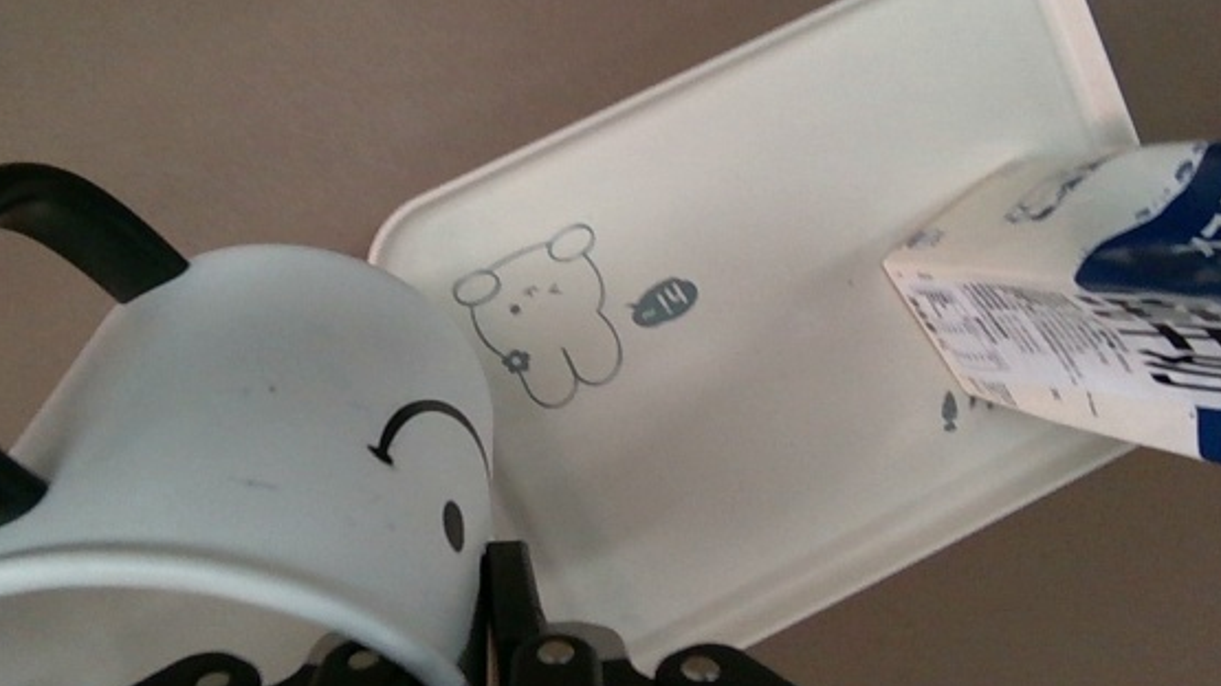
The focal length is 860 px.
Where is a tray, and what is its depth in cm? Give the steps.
Position in the image: (771, 304)
Edge pixels: (699, 67), (928, 555)
Span in the image = √((928 - 699)² + (555 - 67)²) = 539 px
Actual span ≈ 22.4 cm
Depth = focal length × actual span / span in the image = 860 × 22.4 / 539 = 35.7 cm
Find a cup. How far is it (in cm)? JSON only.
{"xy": [243, 414], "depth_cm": 12.7}
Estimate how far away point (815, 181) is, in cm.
34.1
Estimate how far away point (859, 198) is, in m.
0.343
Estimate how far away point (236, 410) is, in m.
0.127
